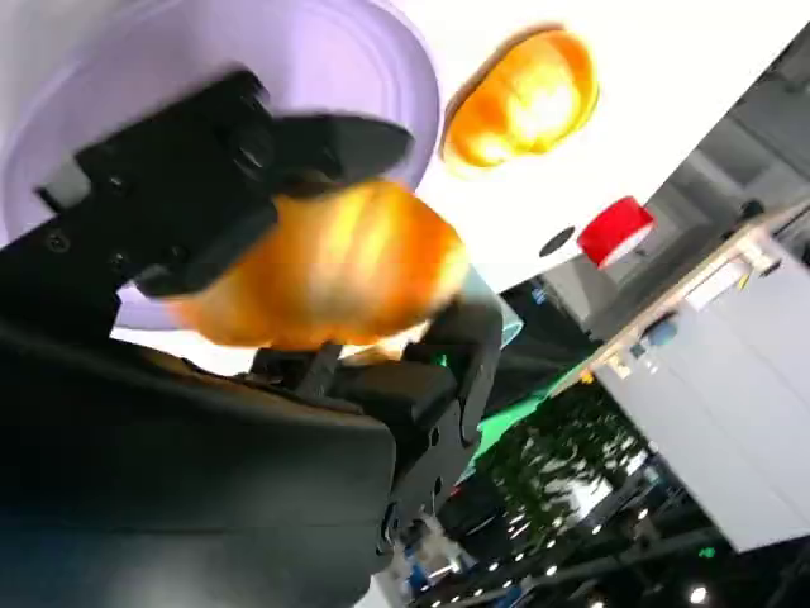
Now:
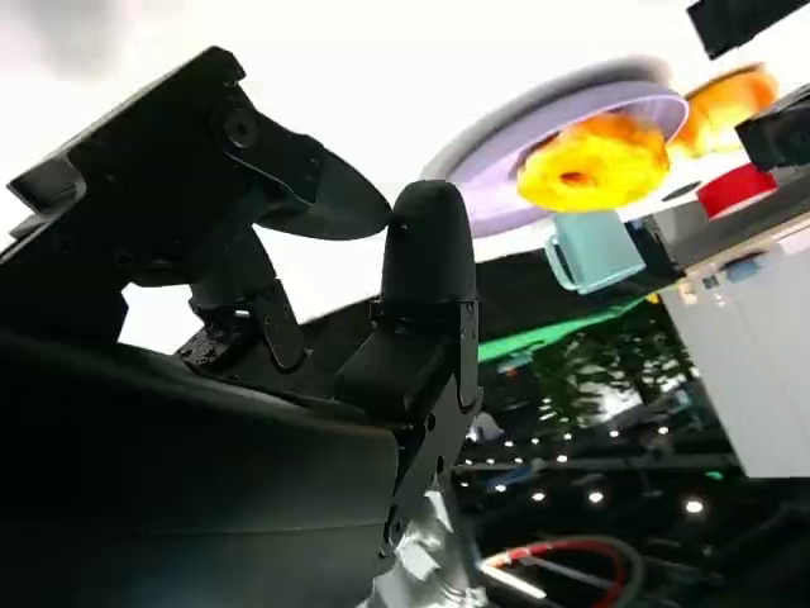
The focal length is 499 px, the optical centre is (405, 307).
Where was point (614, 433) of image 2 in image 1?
[596, 529]
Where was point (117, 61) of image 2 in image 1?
out of view
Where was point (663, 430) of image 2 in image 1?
[643, 513]
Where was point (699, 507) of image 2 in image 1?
[703, 594]
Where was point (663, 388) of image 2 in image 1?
[628, 470]
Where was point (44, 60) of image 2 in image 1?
out of view
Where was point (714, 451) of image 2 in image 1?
[697, 527]
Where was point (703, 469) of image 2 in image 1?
[693, 549]
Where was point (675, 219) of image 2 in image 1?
[583, 291]
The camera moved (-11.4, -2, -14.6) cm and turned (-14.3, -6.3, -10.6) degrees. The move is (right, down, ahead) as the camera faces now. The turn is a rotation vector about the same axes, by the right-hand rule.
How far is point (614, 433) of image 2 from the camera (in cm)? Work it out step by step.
Same point in image 1: (596, 529)
Lens distortion: small
Without the rotation = (596, 529) rotated by (14.3, 6.3, 10.6) degrees = (611, 433)
Disparity in x = 611 - 614 = -3 px, too small to triangulate
Estimated depth ≈ 466.3 cm
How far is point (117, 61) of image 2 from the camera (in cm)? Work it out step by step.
Same point in image 1: out of view, so can't triangulate
Estimated depth ≈ 16.7 cm
